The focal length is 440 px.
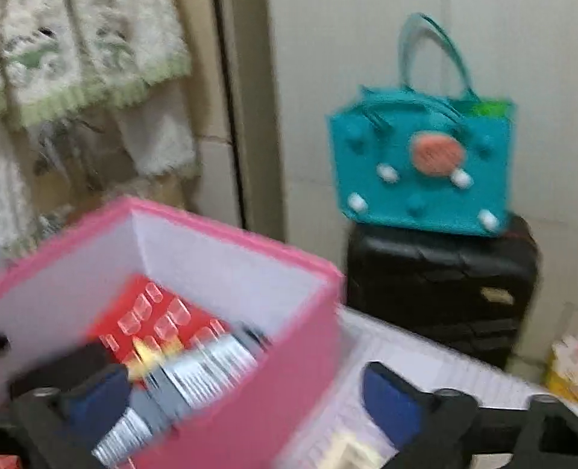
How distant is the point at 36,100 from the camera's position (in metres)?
0.776

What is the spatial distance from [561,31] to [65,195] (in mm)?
1448

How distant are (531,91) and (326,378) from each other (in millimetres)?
704

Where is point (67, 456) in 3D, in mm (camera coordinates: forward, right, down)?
(61, -36, 36)

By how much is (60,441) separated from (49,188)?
1453 millimetres

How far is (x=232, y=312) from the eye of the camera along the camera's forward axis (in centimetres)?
35.2

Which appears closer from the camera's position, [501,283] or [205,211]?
[501,283]

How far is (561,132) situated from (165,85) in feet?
3.018

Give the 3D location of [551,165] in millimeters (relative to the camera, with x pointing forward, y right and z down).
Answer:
(770, 518, -143)

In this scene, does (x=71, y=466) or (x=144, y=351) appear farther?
(x=144, y=351)

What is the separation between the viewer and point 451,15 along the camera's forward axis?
71.7 cm

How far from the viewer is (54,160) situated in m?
1.318

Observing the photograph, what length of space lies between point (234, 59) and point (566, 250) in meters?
0.891

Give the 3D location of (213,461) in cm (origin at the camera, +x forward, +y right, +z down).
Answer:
(19.8, -3.5, 11.1)

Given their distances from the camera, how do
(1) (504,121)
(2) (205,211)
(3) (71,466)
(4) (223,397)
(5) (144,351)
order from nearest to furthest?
(3) (71,466)
(4) (223,397)
(5) (144,351)
(1) (504,121)
(2) (205,211)

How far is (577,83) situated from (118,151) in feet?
4.045

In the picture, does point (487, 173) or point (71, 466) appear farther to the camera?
point (487, 173)

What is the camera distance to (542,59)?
684mm

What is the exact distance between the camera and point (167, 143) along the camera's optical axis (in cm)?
115.4

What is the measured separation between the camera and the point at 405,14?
74.9 cm

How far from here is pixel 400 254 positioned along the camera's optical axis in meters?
0.746

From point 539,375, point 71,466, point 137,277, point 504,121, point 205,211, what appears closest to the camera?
point 71,466

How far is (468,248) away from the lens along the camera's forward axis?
2.382ft
